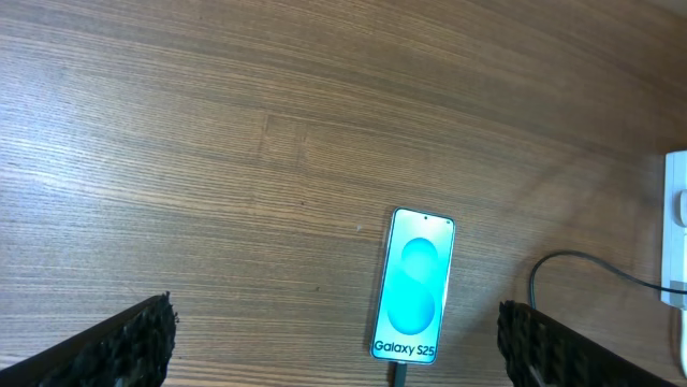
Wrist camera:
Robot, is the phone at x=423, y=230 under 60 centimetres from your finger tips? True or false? True.
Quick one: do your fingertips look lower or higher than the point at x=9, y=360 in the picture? Higher.
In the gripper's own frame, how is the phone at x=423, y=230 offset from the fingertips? 8.0 centimetres to the right / 11.5 centimetres down / 22.8 centimetres forward.
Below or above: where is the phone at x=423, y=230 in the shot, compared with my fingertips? Above.
